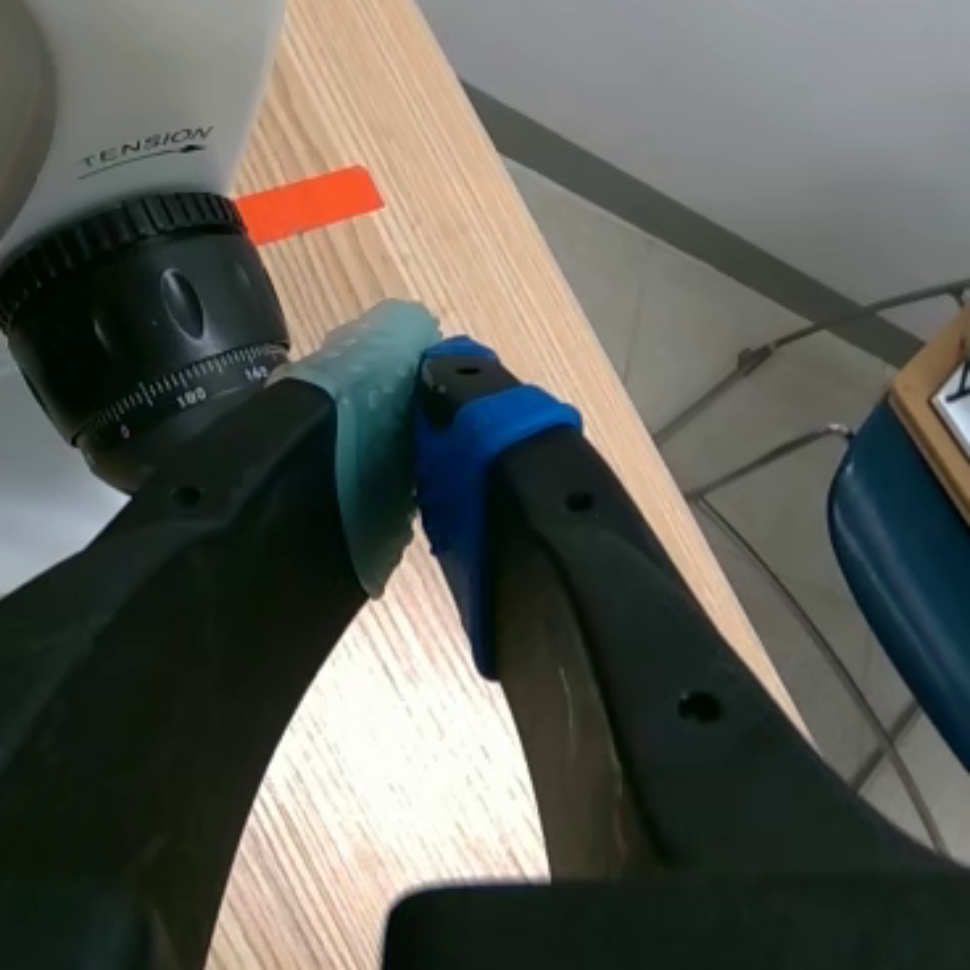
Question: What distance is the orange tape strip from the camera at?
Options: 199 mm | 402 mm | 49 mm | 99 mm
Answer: 402 mm

